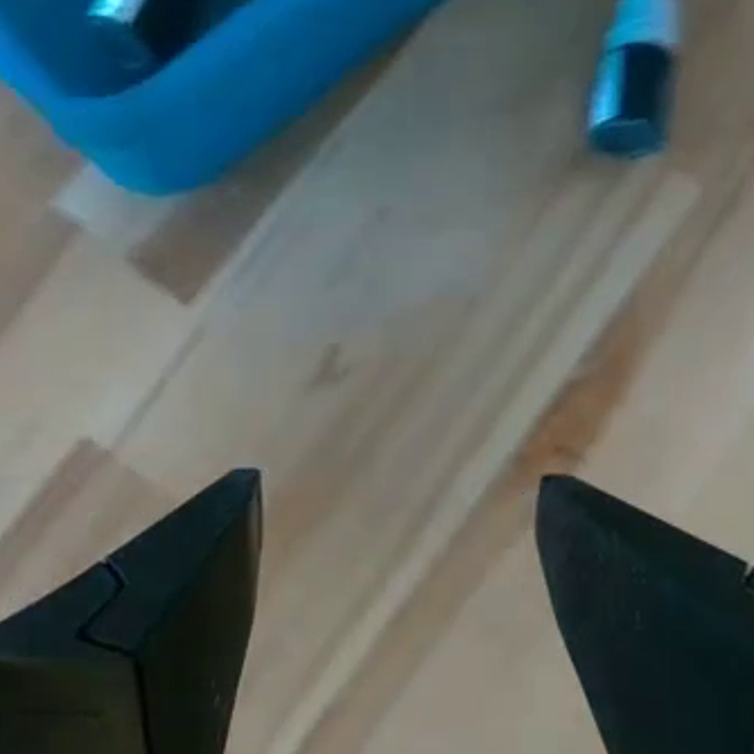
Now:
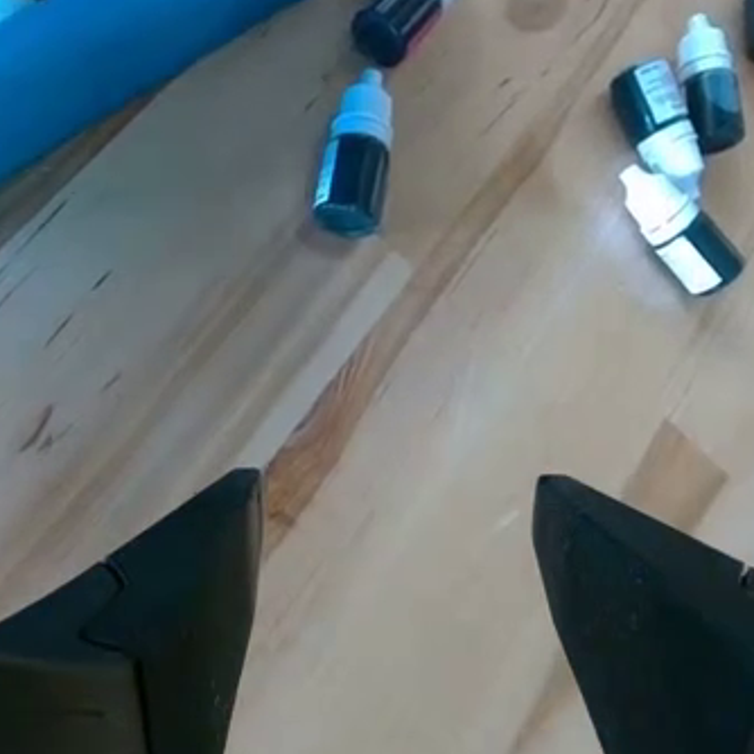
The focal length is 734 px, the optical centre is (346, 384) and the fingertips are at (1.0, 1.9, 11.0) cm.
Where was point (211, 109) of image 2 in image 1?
[478, 34]
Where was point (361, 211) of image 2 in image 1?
[649, 126]
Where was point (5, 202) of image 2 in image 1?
[286, 146]
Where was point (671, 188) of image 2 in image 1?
out of view
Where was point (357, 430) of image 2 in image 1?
[644, 362]
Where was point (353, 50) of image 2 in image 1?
out of view
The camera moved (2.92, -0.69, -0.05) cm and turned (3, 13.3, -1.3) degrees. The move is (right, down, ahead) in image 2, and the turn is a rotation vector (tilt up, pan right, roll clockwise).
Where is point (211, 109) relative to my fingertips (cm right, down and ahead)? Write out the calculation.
In image 1: (478, 34)
Lens distortion: small
Corrected for the turn = (478, 34) rotated by (-3, -13.3, 1.3) degrees = (312, 86)
Parallax in x = 312 − 211 = 101 px
Pixels from centre = 312 − 346 = -34 px
Depth = (focal length × move right − pixels from centre × move ahead) / parallax = (734 × 2.92 − (-34) × (-0.05)) / 101 = (2143.28 − 1.7) / 101 = 2141.58 / 101 = 21.2 cm
Right of the camera = (x − centre x) × depth / focal length = (211 − 346) × 21.2 / 734 = -3.9 cm
Down from the camera = (y − centre y) × depth / focal length = (109 − 384) × 21.2 / 734 = -7.9 cm
Offset = (right, down, depth) − fingertips = (-3.9, -7.9, 21.2) − (1.0, 1.9, 11.0) = (-4.9, -9.8, 10.2) cm
Between the fingers? no
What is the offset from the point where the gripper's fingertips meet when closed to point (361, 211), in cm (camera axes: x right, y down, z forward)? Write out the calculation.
In image 1: (649, 126)
Lens distortion: small
Corrected for the turn = (649, 126) rotated by (-3, -13.3, 1.3) degrees = (466, 188)
Parallax in x = 466 − 361 = 105 px
Pixels from centre = 466 − 346 = 120 px
Depth = (focal length × move right − pixels from centre × move ahead) / parallax = (734 × 2.92 − 120 × (-0.05)) / 105 = (2143.28 − (-6)) / 105 = 2149.28 / 105 = 20.5 cm
Right of the camera = (x − centre x) × depth / focal length = (361 − 346) × 20.5 / 734 = 0.4 cm
Down from the camera = (y − centre y) × depth / focal length = (211 − 384) × 20.5 / 734 = -4.8 cm
Offset = (right, down, depth) − fingertips = (0.4, -4.8, 20.5) − (1.0, 1.9, 11.0) = (-0.6, -6.7, 9.5) cm
Between the fingers? no
